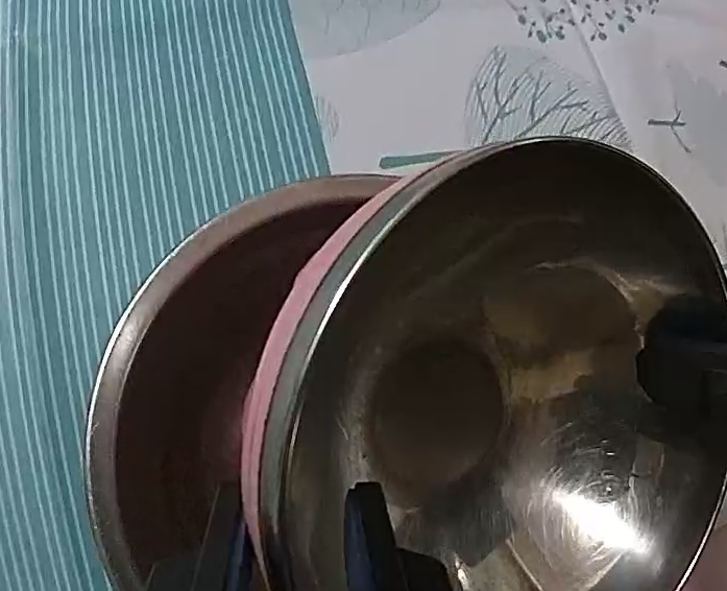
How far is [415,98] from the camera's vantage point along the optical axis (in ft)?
0.81

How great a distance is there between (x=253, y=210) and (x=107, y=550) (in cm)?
9.2

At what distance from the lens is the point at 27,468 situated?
0.573 feet

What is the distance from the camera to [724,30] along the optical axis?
13.07 inches

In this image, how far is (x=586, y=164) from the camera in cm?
12.7

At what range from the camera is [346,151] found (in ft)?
0.76

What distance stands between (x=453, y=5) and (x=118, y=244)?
0.18m

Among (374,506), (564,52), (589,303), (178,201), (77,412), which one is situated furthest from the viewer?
(564,52)

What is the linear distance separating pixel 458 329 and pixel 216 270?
0.201 ft

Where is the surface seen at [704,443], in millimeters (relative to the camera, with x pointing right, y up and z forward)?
(86, -35, 141)

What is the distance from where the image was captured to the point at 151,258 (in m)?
0.20

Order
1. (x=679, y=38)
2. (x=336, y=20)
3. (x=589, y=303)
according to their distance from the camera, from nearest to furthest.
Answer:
(x=589, y=303), (x=336, y=20), (x=679, y=38)

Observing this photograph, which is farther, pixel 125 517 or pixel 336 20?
pixel 336 20

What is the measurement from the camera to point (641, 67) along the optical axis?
11.58 inches

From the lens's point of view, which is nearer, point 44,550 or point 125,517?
point 125,517

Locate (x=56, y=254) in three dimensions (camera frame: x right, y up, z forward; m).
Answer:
(-0.100, 0.015, 0.194)

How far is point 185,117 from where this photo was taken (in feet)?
0.72

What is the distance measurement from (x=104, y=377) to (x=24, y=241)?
0.260 ft

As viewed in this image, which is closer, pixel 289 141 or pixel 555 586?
pixel 555 586

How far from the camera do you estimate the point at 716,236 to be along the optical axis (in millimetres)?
279

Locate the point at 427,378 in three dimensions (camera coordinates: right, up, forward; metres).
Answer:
(0.015, -0.019, 0.150)

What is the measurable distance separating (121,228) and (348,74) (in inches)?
4.18

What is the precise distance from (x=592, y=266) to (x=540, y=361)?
28 mm
